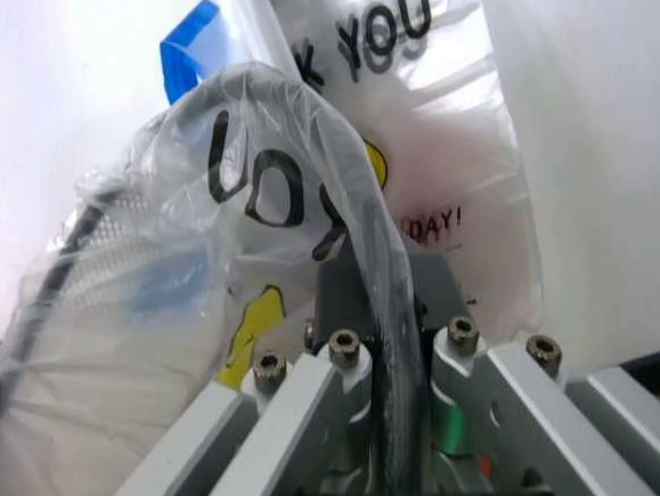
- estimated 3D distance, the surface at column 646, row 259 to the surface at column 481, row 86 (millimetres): 266
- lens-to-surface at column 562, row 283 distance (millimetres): 414
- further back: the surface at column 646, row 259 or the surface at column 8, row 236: surface at column 8, row 236
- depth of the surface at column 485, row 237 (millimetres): 341
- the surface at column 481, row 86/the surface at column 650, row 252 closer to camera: surface at column 481, row 86
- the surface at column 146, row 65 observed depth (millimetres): 378
